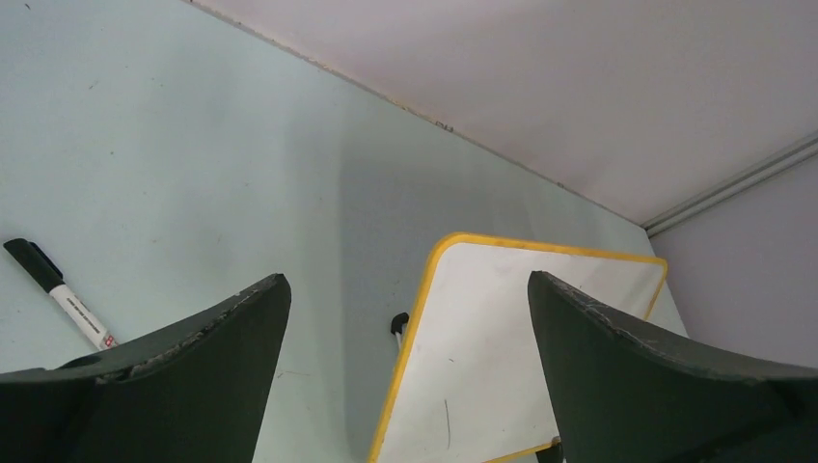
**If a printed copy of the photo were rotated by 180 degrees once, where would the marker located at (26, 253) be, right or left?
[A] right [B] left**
[A] right

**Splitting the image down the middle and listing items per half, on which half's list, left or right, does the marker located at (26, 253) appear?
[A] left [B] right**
[A] left

